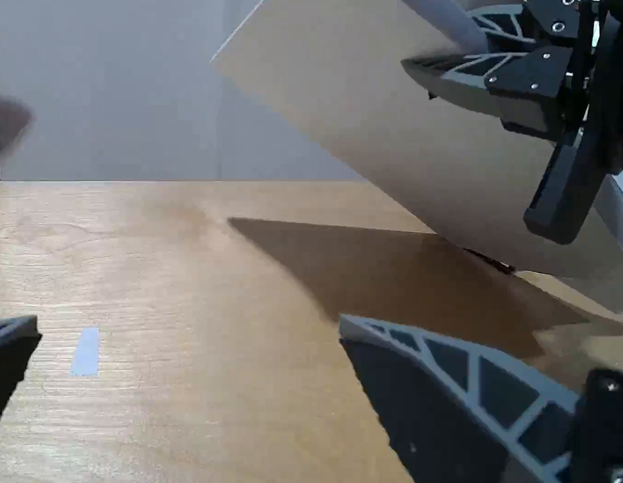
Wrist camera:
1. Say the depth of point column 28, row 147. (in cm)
Roughly 130.6 cm
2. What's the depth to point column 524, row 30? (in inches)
Roughly 8.6 in
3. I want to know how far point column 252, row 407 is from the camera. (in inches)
Roughly 8.7 in
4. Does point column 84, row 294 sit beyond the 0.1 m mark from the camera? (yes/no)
Yes
